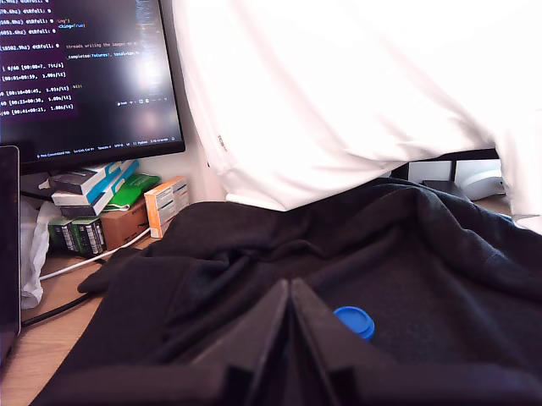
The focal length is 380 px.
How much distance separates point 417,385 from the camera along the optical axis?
2.09 inches

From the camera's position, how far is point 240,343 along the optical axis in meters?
0.088

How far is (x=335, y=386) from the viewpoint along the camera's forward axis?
2.77 inches

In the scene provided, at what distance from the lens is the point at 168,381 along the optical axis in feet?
0.182

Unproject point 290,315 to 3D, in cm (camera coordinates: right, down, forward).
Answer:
(0.5, 3.4, 11.5)

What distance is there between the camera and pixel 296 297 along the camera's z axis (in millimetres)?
115

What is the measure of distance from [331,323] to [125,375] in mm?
54

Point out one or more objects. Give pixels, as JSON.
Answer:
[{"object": "monitor", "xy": [85, 76]}]

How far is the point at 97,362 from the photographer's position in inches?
11.95

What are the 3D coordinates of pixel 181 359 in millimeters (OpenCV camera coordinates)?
(-74, 127, 309)

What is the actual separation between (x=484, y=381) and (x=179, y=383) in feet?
0.140

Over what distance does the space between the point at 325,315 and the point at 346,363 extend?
24 millimetres

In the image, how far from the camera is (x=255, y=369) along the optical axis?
0.254 feet

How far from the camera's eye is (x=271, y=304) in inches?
4.35
